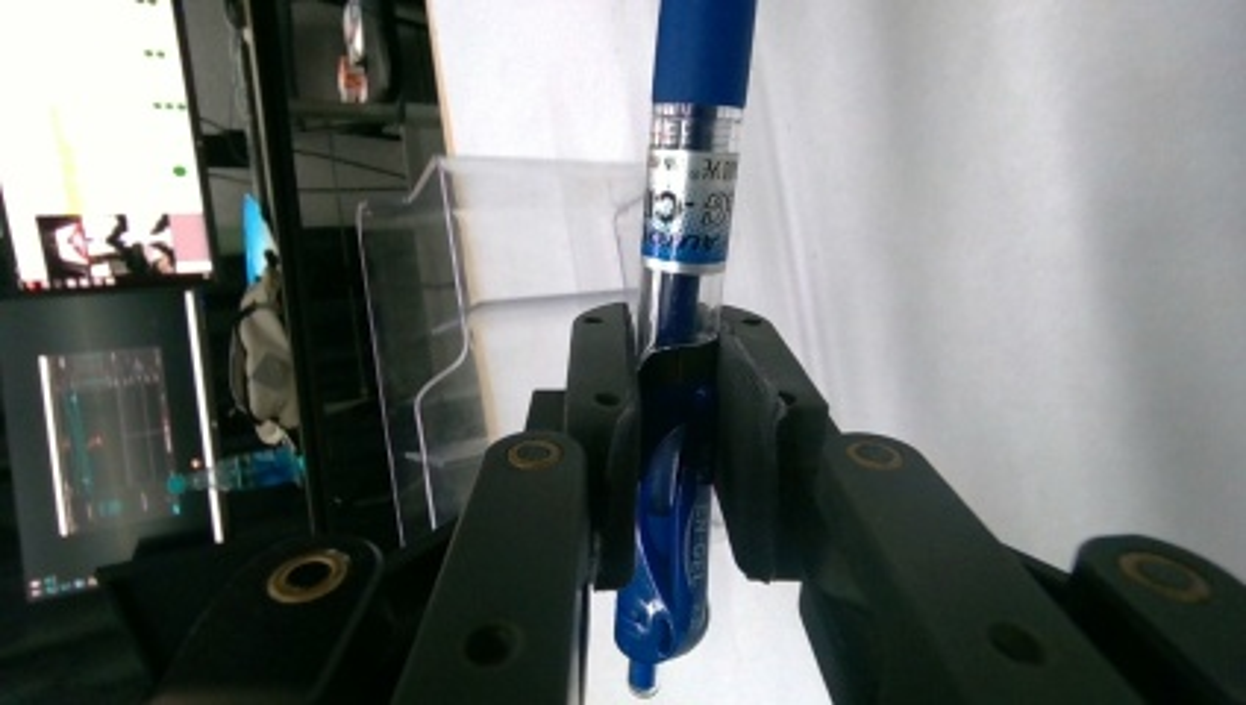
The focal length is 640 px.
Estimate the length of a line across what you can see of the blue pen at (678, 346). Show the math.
Physical size ~ 1.2 cm
Opposite edges: (639, 343), (715, 349)
Apparent size = sqrt((715 - 639)**2 + (349 - 343)**2) = 76 px
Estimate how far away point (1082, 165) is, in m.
0.118
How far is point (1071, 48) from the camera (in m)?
0.117
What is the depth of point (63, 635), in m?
1.291
